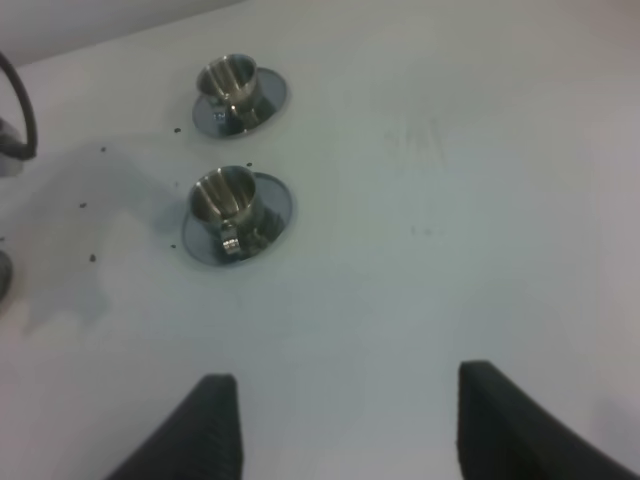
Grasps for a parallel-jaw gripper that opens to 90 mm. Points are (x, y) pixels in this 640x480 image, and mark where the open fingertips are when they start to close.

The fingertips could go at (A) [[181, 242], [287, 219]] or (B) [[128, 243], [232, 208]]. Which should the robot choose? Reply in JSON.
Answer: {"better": "A", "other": "finger_hits_object"}

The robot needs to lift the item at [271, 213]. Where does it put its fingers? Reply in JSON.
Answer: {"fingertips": [[180, 239], [285, 196]]}

